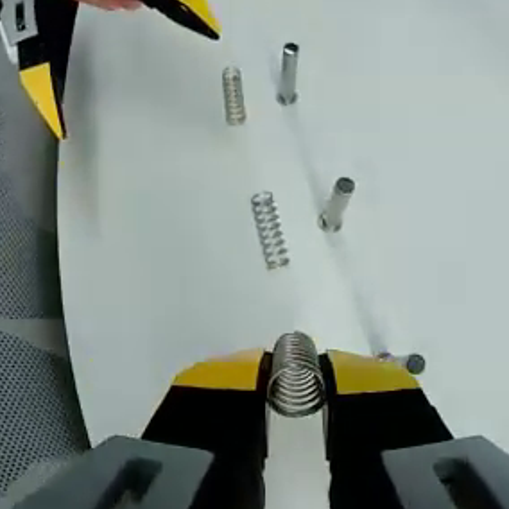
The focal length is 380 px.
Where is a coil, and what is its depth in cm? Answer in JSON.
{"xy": [232, 76], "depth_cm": 31.8}
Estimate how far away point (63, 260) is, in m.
0.24
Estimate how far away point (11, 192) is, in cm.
24.7
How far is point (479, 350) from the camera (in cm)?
22.7
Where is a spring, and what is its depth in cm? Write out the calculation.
Position in the image: (267, 219)
Endpoints: (260, 192), (279, 267)
Span in the image = sqrt((279 - 260)^2 + (267 - 192)^2) = 77 px
Actual span: about 5.7 cm
Depth = focal length * actual span / span in the image = 380 * 5.7 / 77 = 28.1 cm
